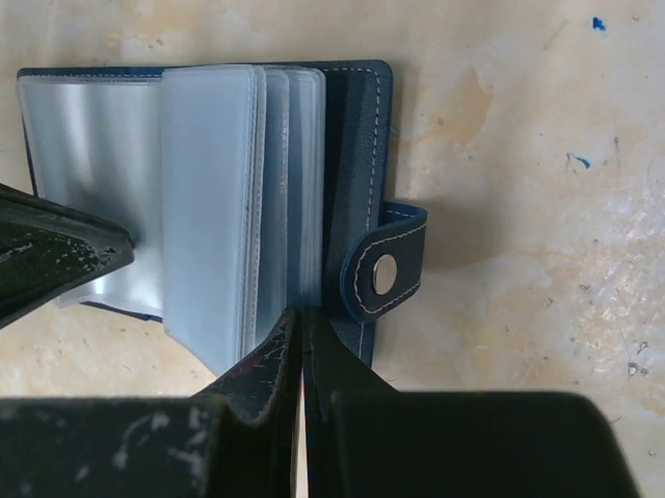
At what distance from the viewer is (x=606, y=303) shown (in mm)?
128

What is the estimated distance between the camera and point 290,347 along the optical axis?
0.104 meters

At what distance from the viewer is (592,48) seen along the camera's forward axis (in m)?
0.116

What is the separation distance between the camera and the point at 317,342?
0.105 meters

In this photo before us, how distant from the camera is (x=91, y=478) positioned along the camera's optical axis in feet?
0.096

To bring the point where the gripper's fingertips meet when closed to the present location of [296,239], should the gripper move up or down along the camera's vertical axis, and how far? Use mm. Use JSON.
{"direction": "up", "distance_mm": 25}

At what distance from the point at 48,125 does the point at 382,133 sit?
0.138m

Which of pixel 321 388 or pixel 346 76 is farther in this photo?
pixel 346 76

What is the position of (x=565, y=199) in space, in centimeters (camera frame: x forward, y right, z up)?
(12.6, 6.5, 1.4)

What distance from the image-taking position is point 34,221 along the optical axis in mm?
150

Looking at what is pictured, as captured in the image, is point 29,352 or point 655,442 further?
point 29,352

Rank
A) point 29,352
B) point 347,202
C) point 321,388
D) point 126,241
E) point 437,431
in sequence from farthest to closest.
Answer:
point 29,352, point 126,241, point 347,202, point 321,388, point 437,431

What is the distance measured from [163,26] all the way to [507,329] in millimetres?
158

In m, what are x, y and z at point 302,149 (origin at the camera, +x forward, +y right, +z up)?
(0.134, -0.009, 0.030)

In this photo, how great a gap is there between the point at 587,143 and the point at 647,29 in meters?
0.029

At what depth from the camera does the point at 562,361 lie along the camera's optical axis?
136 mm

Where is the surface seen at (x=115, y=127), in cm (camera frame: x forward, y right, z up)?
(16.7, -8.2, 4.6)

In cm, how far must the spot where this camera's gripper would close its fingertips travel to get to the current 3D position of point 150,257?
7.2

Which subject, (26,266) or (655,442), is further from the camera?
(26,266)

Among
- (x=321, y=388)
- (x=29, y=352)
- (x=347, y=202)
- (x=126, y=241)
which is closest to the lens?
(x=321, y=388)

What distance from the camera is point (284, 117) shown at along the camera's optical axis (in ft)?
0.424

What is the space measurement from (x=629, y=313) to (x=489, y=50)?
3.26 inches

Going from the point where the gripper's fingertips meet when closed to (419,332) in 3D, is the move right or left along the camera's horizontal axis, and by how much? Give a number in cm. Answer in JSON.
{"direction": "right", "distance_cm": 3.8}

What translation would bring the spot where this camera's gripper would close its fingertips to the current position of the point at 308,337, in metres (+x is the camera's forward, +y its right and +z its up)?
(-0.037, 0.003, 0.000)

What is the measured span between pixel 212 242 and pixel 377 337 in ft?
0.213

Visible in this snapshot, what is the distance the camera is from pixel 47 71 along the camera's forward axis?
184mm

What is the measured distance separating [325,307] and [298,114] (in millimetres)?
63
